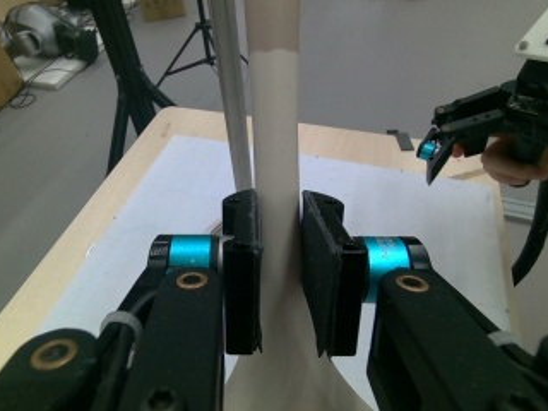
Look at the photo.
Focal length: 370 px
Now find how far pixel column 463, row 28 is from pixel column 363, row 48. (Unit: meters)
~0.62 m
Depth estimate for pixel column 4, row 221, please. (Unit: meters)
~1.35 m
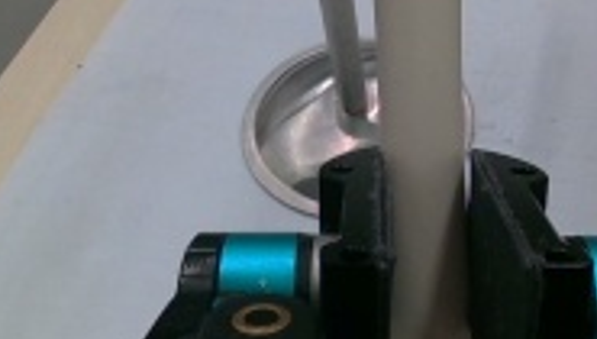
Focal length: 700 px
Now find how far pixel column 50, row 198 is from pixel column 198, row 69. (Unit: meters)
~0.13 m
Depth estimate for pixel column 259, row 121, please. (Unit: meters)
~0.46 m
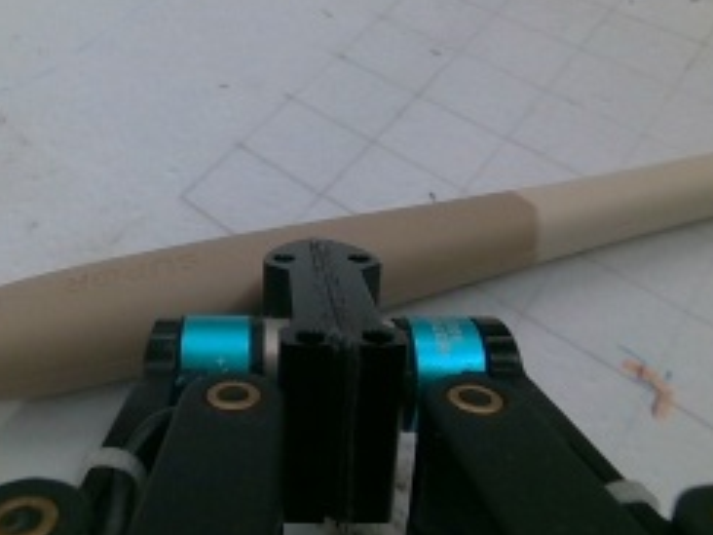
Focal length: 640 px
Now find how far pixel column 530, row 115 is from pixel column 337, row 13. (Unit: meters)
~0.06 m
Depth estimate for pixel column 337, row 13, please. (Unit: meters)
~0.17 m
